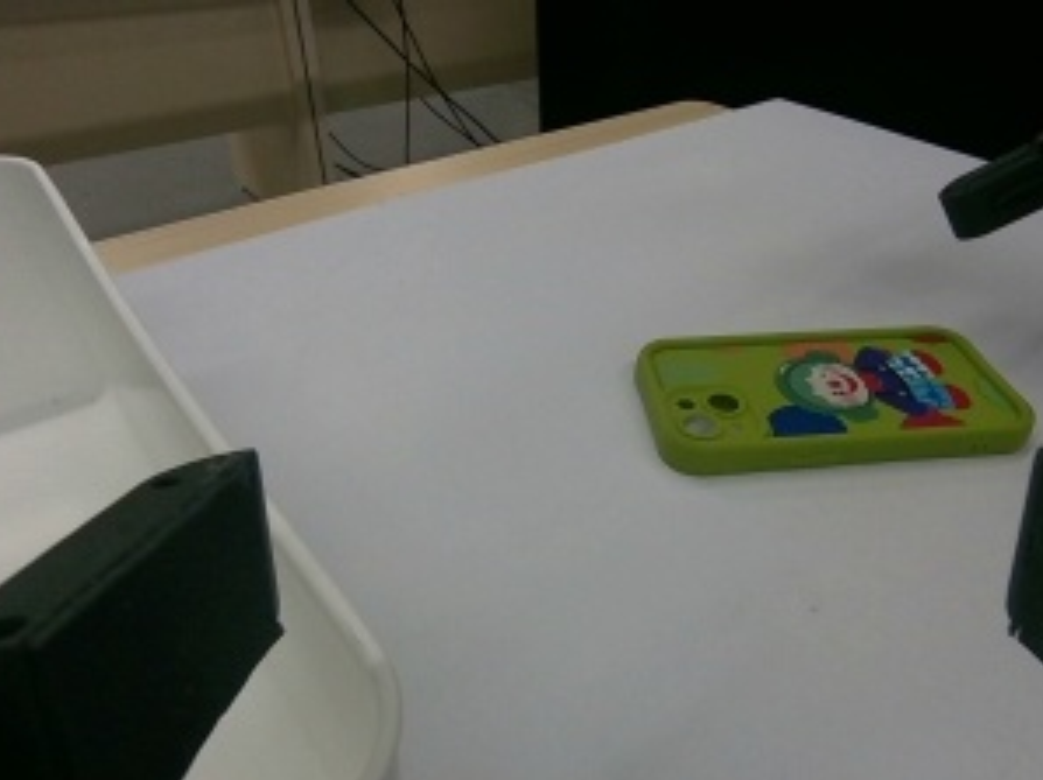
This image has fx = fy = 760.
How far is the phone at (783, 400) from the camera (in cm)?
32.3
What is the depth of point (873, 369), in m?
0.325
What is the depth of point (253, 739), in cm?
19.4
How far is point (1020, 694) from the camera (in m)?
0.215
